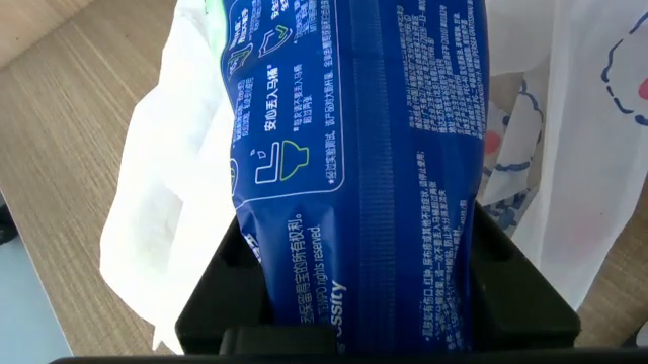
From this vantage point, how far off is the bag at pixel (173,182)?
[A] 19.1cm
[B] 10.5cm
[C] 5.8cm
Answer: A
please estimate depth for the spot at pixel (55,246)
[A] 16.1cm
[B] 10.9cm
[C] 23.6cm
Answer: C
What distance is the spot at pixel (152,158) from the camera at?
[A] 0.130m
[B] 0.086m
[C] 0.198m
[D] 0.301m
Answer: C
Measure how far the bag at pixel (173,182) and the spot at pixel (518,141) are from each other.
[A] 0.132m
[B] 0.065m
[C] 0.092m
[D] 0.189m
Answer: D
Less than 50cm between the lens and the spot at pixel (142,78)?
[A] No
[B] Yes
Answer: B
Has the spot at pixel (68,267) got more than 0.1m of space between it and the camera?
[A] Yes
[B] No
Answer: A
